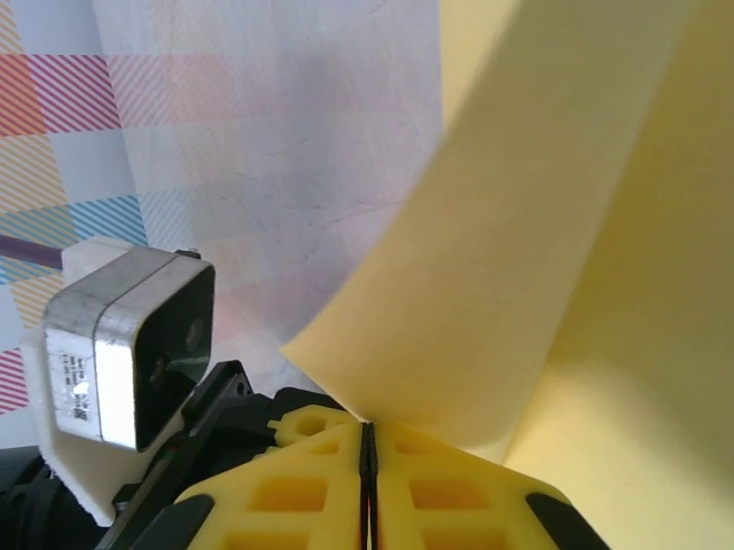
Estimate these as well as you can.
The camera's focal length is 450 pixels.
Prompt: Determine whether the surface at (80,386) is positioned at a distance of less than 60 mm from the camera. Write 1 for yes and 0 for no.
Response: 0

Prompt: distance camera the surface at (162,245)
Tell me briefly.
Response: Looks like 504 mm.

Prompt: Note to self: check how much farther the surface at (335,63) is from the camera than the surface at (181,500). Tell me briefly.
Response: Estimated 83 mm.

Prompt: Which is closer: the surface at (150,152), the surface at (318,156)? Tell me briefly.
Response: The surface at (318,156) is nearer the lens.

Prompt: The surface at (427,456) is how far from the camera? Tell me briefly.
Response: Looks like 74 mm.

